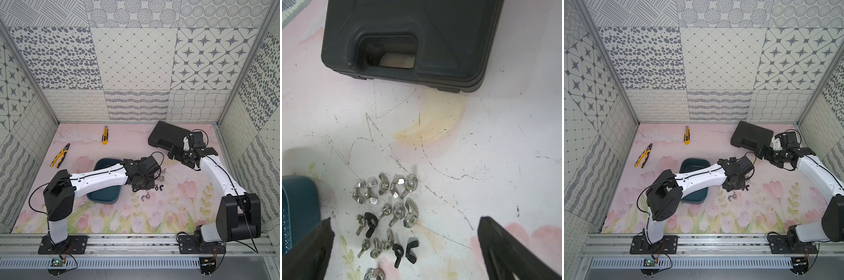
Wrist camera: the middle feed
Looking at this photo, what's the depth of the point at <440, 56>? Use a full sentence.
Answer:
In camera coordinates, the point at <440, 56> has a depth of 158 mm.
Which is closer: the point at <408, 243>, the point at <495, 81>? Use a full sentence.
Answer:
From the camera's viewpoint, the closer of the point at <408, 243> and the point at <495, 81> is the point at <495, 81>.
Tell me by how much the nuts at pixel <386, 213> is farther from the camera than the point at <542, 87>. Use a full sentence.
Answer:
The additional distance from the camera to the nuts at pixel <386, 213>, beyond the point at <542, 87>, is 71 mm.
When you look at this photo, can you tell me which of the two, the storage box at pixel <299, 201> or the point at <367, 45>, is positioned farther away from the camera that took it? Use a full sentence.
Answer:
Seen from the camera, of the storage box at pixel <299, 201> and the point at <367, 45> the further one is the storage box at pixel <299, 201>.
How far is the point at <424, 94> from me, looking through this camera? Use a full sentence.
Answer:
The estimated depth of the point at <424, 94> from the camera is 234 mm.
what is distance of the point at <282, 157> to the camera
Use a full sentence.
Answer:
The z-distance from the camera to the point at <282, 157> is 374 mm.
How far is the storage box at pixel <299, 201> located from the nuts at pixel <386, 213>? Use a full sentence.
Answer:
The segment joining the storage box at pixel <299, 201> and the nuts at pixel <386, 213> has a length of 176 mm.
